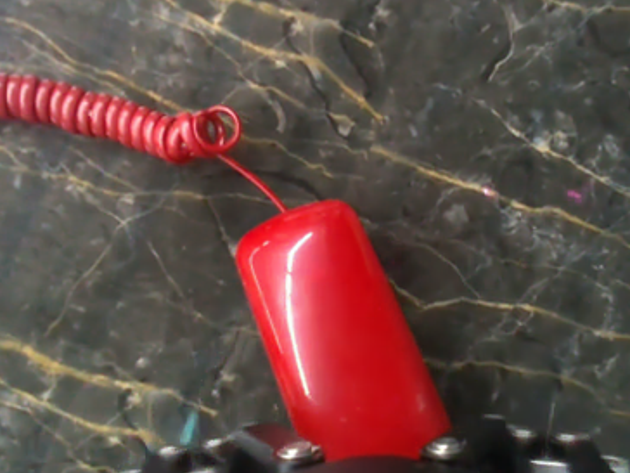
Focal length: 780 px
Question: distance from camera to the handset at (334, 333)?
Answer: 216 millimeters.

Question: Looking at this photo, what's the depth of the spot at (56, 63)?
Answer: 292 millimeters.

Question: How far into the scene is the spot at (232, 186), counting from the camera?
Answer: 291 millimeters.

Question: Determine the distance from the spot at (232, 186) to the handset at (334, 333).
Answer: 95 millimeters.

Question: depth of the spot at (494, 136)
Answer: 292 millimeters.

